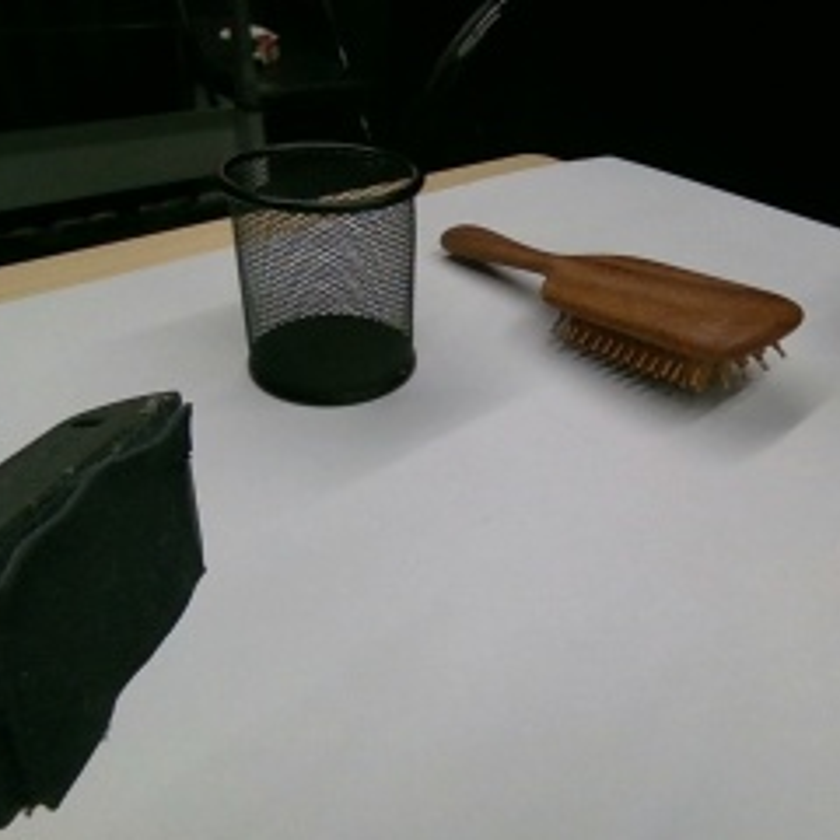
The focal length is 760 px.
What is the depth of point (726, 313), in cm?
37.4
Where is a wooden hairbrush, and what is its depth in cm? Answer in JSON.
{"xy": [670, 323], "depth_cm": 37.0}
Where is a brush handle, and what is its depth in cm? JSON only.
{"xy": [474, 243], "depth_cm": 48.3}
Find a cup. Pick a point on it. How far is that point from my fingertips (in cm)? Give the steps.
Where the fingertips would meet: pixel (585, 433), depth ≈ 11.2 cm
Cup: pixel (351, 313), depth ≈ 33.6 cm
Forward = object depth - fingertip depth = 33.6 - 11.2 = 22.4 cm
Right of the fingertips ≈ -8.3 cm
Down from the fingertips ≈ -4.9 cm
Distance = √(forward² + right² + down²) = √(22.4² + (-8.3)² + (-4.9)²) = 24.4 cm
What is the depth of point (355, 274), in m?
0.328
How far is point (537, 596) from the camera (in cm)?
27.1
